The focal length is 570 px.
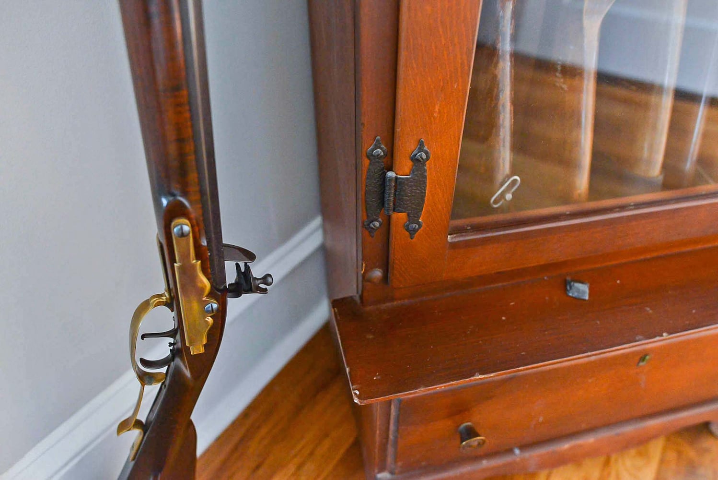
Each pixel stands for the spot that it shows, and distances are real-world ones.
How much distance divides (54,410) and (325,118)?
1.59 ft

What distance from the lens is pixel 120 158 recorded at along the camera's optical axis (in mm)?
616

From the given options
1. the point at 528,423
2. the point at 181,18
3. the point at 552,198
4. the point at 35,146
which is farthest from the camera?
the point at 528,423

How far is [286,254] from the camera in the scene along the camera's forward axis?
947 mm

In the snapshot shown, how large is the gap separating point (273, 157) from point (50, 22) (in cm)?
37

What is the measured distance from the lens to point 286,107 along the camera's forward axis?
2.69 feet

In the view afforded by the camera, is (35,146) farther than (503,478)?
No

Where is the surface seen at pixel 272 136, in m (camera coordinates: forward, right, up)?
(0.82, -0.13, 0.15)

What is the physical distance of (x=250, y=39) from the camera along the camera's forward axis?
72cm

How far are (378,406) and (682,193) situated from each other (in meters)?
0.44

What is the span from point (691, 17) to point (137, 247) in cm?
66

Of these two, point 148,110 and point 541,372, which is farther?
point 541,372

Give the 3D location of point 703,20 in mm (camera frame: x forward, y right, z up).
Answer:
(592, 359, 228)

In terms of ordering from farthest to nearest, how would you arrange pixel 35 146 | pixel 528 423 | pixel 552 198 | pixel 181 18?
pixel 528 423, pixel 552 198, pixel 35 146, pixel 181 18

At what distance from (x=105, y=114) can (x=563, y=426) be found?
702mm

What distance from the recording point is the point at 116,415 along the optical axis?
0.73 meters

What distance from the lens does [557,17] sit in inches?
21.3

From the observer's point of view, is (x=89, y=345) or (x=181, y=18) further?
(x=89, y=345)

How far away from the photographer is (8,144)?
1.69 ft

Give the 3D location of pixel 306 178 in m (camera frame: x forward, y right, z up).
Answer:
(0.93, -0.09, 0.10)

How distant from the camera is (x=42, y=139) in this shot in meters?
0.54

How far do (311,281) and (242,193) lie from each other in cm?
30

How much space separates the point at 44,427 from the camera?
2.18 feet
